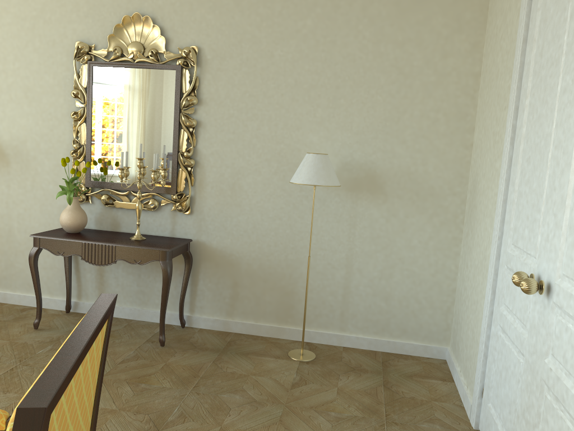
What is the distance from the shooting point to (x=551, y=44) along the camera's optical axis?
7.51ft

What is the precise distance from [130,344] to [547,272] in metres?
2.97

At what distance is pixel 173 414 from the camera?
9.41ft

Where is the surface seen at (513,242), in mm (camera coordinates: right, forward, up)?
(1182, 2597, -139)

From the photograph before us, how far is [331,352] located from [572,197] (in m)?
2.45

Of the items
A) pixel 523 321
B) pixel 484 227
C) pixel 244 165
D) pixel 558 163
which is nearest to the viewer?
pixel 558 163

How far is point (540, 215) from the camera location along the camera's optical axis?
88.1 inches

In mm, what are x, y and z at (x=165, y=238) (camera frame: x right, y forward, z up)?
(-1005, 4097, -187)

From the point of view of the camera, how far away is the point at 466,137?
3.76 metres

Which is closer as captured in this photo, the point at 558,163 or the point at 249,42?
the point at 558,163

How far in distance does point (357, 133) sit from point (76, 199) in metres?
2.32

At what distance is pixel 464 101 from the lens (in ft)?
12.3

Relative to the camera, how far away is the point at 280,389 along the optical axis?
10.7 feet

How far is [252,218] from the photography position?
4099mm

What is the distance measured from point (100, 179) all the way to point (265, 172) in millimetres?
1426

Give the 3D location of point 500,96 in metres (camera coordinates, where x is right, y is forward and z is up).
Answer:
(1.32, 3.08, 0.74)

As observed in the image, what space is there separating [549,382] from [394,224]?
6.76 feet

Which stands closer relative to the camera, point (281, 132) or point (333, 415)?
point (333, 415)

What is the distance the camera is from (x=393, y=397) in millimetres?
3262

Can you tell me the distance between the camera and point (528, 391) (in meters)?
2.17

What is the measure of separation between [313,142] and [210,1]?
1391 mm

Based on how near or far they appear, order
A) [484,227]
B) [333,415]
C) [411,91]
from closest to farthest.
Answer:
[333,415] < [484,227] < [411,91]
